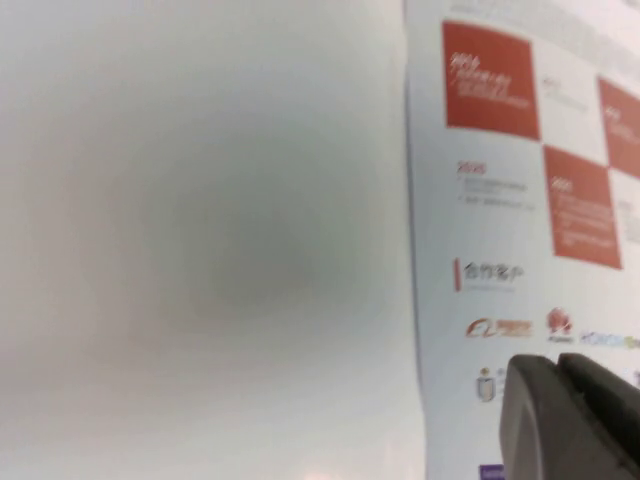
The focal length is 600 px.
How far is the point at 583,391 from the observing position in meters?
0.10

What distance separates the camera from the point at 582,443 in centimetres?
8.0

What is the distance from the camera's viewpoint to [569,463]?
2.96 inches

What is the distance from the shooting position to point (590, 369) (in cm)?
10.4

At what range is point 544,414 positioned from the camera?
8.9cm

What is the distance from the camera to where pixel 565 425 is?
0.277ft

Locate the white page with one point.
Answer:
(199,250)
